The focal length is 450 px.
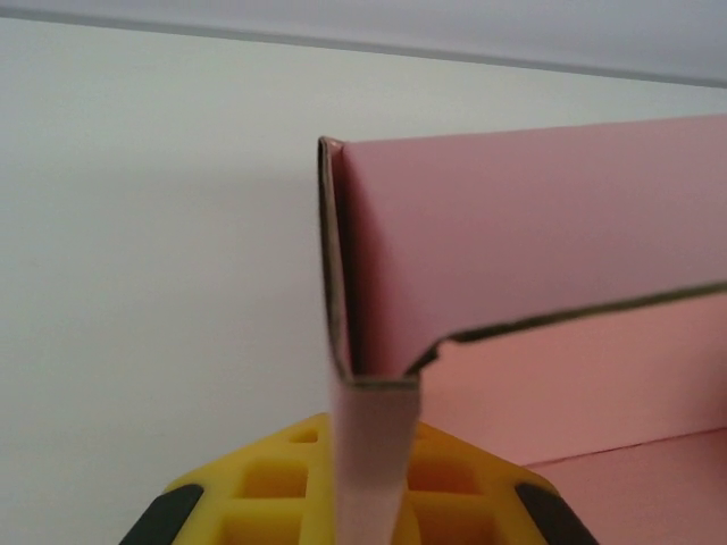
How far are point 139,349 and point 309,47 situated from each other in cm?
38.0

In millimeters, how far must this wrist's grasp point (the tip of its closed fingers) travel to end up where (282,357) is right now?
191

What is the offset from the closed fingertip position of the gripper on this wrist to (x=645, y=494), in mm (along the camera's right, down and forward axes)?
(93, 39, 53)

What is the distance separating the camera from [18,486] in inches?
8.57

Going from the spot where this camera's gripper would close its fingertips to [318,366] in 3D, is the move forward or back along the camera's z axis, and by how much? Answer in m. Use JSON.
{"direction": "forward", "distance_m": 0.185}

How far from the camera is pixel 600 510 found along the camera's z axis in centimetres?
14.2

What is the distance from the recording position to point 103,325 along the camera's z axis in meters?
0.27

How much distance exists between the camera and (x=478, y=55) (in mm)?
525

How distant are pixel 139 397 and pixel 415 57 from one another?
42.5 centimetres

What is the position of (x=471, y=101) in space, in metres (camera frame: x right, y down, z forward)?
(0.115, -0.175, 0.453)

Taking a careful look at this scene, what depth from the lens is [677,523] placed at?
141 millimetres

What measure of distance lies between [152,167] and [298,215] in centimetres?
11.6

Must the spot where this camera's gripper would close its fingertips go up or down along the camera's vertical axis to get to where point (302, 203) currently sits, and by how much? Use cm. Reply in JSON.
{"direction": "up", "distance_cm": 8.7}

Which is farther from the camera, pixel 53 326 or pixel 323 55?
pixel 323 55

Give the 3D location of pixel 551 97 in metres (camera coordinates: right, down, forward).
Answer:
(0.211, -0.192, 0.485)

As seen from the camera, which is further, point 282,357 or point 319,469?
point 282,357

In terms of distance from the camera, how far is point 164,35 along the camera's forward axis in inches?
16.68

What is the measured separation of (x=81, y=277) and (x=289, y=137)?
19.3 cm

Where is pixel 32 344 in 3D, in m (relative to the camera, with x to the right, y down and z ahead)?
(-0.188, 0.041, 0.254)

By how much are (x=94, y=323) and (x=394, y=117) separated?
0.30 m

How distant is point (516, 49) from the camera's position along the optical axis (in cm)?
53.1

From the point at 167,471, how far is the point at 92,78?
1.082 ft

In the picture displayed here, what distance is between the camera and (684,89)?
1.791ft

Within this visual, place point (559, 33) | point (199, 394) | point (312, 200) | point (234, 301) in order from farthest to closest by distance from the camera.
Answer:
1. point (559, 33)
2. point (312, 200)
3. point (234, 301)
4. point (199, 394)

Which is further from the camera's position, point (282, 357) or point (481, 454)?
point (282, 357)

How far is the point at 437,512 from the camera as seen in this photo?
5.9 cm

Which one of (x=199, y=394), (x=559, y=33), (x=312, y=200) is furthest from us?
(x=559, y=33)
